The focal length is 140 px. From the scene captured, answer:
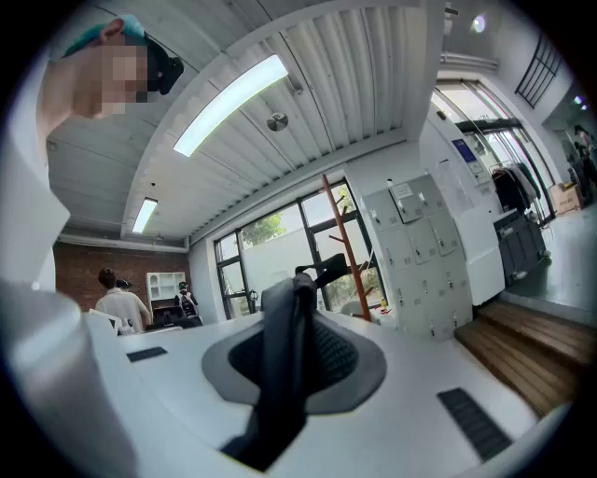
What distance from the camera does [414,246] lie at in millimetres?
1235

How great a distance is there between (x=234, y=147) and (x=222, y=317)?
363.7cm

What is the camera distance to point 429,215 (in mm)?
1191

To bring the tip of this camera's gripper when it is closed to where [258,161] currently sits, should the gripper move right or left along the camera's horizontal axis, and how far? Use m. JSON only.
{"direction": "left", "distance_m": 0.619}

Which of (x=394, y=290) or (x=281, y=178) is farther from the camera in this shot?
(x=281, y=178)

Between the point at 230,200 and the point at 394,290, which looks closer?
the point at 394,290

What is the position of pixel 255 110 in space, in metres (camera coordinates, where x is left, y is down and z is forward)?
(0.497, -1.423, 1.198)

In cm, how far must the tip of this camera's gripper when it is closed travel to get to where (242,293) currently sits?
338.7

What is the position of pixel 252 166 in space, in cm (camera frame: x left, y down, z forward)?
(74.9, -113.9, 200.6)

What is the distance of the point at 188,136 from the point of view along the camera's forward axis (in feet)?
2.995

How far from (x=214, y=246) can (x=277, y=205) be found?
2145 millimetres

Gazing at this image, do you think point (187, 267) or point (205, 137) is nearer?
point (205, 137)

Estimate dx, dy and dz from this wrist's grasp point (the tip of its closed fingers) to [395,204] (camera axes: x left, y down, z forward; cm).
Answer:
(-105.5, -43.0, 125.2)

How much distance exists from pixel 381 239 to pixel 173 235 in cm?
470.7

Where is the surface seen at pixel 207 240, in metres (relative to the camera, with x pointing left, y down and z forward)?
(2.395, 0.034, 3.265)

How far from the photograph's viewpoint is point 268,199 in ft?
8.594

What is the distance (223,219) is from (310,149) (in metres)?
2.322

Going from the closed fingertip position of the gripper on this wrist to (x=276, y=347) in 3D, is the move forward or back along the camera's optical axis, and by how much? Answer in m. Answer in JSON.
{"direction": "back", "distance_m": 0.030}

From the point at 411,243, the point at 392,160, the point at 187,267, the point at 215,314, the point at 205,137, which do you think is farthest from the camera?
the point at 187,267

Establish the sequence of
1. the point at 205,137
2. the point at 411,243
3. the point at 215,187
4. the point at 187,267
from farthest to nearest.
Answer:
the point at 187,267 → the point at 215,187 → the point at 411,243 → the point at 205,137

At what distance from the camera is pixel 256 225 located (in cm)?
304.2

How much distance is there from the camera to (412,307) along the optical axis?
3.817ft

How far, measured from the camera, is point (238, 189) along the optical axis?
7.889ft

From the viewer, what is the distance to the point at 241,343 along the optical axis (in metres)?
0.065

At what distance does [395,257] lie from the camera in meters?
1.308

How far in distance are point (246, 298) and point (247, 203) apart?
6.759ft

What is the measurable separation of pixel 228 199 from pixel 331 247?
7.237 ft
